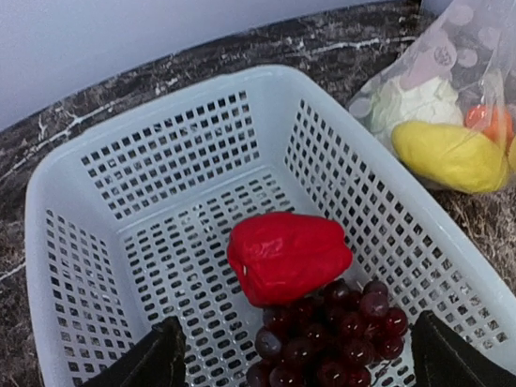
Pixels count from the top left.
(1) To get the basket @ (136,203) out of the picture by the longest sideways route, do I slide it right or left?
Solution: right
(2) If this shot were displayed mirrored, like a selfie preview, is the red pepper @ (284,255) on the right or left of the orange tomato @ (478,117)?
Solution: right
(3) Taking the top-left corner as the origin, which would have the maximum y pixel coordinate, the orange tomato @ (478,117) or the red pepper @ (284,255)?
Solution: the red pepper
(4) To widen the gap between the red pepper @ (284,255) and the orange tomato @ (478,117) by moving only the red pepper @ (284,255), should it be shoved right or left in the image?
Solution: left
